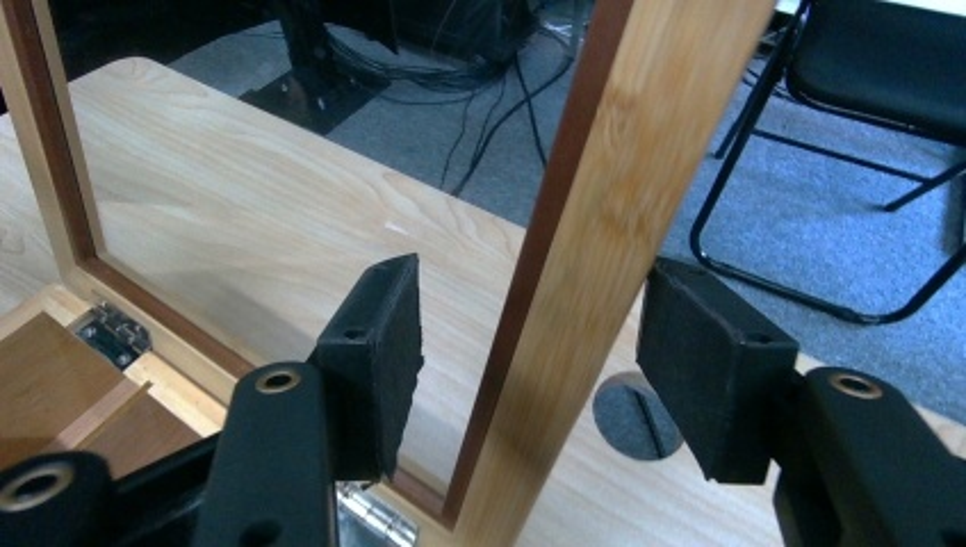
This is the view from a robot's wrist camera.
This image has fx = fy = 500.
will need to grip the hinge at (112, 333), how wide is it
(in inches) 0.7 inches
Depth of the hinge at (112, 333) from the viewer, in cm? 20.7 centimetres
